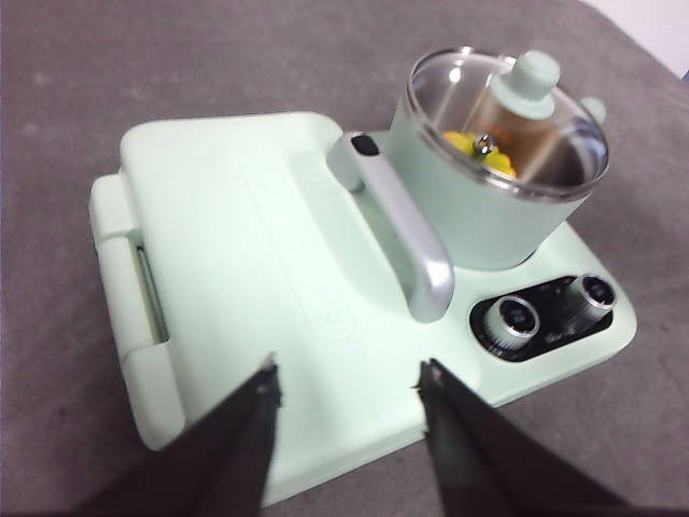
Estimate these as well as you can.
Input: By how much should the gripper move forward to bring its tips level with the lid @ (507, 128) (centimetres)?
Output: about 26.5 centimeters
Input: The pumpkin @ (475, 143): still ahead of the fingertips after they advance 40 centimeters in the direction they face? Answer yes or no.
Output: no
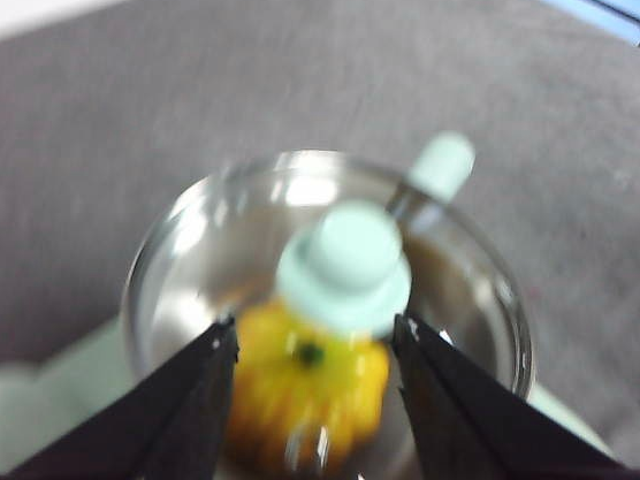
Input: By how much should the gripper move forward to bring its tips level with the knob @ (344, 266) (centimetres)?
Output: about 4.7 centimeters
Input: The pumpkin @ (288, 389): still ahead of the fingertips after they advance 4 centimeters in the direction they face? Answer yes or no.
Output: yes
